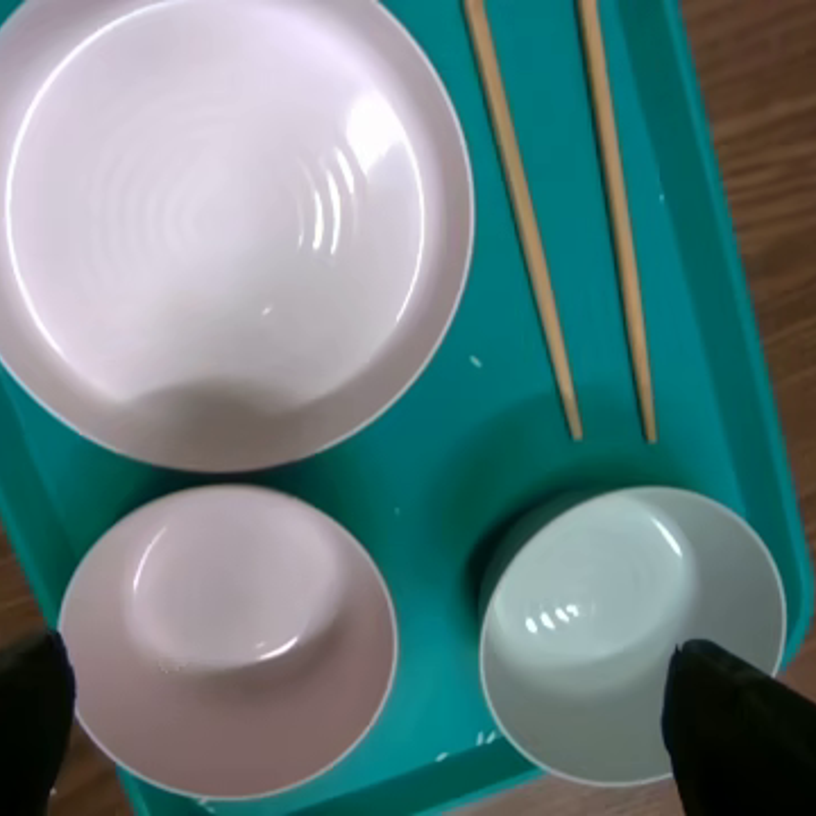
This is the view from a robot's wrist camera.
Could you work out the full three-part move from my fingertips to the white plate at (211, 200)? No need to be exact. -> Left by 6 cm; up by 2 cm; forward by 21 cm
For alignment with the chopstick at (502, 123), how much vertical motion in the tool frame does the gripper need? No need to be exact. -> Up by 5 cm
Quick sanity check: is the round bowl at (633, 570) closer than 10 cm to the end effector tips? -> No
Going 40 cm along the direction the fingers point: short of the chopstick at (502, 123) still? -> No
